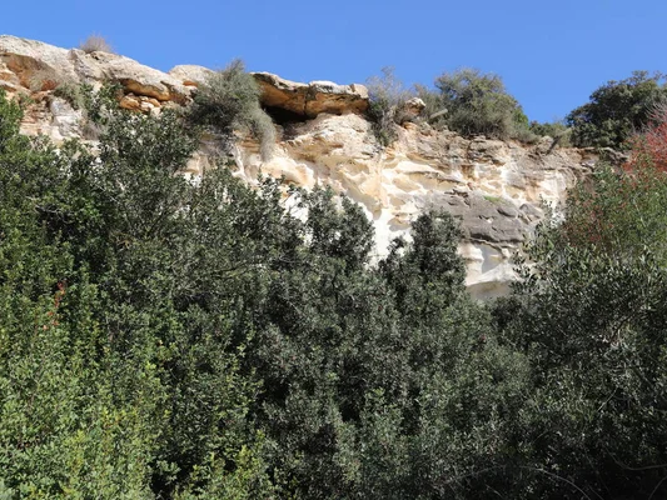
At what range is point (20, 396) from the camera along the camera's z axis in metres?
5.33

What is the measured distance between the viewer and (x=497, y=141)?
771 inches

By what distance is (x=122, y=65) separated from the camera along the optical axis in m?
15.8

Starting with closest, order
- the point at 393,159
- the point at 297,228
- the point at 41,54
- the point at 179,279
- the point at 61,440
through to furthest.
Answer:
1. the point at 61,440
2. the point at 179,279
3. the point at 297,228
4. the point at 41,54
5. the point at 393,159

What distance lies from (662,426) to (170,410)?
18.5 feet

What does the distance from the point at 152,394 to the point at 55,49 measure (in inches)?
489

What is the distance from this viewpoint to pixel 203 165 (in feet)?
49.9

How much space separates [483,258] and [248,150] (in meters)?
7.63

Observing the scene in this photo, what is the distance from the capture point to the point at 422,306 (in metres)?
10.7

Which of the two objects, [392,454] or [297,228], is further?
[297,228]

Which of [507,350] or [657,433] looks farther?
[507,350]

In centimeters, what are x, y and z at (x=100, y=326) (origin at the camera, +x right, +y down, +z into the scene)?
(-323, 107, 768)

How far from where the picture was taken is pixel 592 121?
924 inches

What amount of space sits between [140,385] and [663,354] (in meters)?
5.79

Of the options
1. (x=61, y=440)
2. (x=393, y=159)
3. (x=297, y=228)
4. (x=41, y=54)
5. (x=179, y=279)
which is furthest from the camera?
(x=393, y=159)

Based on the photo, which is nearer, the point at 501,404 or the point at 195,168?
the point at 501,404

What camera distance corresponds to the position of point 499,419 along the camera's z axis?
6.84 m

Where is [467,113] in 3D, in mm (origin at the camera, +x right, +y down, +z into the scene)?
(4811, -4926, 19965)

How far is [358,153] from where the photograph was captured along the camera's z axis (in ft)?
55.7

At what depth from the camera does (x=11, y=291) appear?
7277 mm

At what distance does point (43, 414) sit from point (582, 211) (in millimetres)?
10308

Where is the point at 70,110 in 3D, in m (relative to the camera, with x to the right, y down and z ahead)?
(-6.82, -3.62, 14.34)

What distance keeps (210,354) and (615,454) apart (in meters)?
5.16
